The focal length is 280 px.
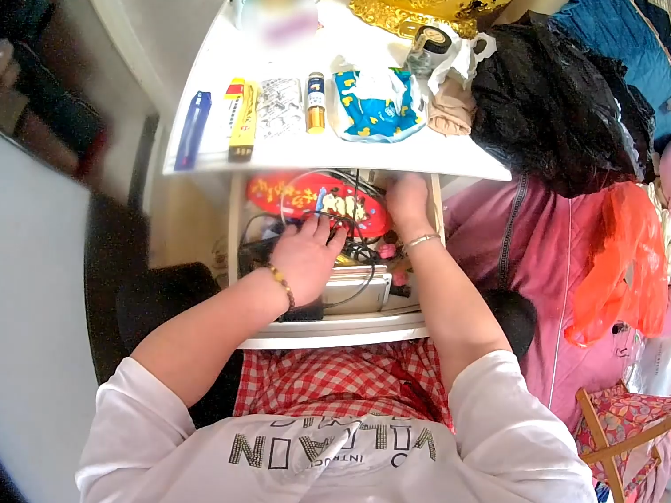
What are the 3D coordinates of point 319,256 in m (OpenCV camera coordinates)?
(-0.020, 0.006, 0.337)

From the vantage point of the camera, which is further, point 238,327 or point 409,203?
point 409,203

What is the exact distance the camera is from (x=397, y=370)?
40.2 centimetres

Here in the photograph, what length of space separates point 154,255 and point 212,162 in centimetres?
56.3

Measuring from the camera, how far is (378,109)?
276mm

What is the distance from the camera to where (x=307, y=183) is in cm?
43.7

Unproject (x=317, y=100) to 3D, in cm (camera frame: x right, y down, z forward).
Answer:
(-2.4, -16.9, 27.4)

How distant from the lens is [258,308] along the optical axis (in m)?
0.274

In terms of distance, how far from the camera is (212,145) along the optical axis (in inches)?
10.61

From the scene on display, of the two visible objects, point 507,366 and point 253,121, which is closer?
point 507,366

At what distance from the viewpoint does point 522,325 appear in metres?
0.388

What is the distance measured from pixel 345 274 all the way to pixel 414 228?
126 mm

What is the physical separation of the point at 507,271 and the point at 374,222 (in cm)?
25.7

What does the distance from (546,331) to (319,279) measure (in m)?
0.384

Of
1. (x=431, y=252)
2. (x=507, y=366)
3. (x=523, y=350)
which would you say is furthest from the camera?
(x=523, y=350)

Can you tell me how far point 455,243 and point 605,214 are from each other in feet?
1.081

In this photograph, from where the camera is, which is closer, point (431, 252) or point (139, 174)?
point (431, 252)

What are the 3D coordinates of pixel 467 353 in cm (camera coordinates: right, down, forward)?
(15.3, 12.1, 28.0)

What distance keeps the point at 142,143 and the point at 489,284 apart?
98.2cm

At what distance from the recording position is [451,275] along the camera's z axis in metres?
0.323

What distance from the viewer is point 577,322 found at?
0.236 meters

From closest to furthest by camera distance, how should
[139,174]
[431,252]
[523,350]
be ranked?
[431,252] → [523,350] → [139,174]

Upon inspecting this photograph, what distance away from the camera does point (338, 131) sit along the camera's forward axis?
0.911 ft
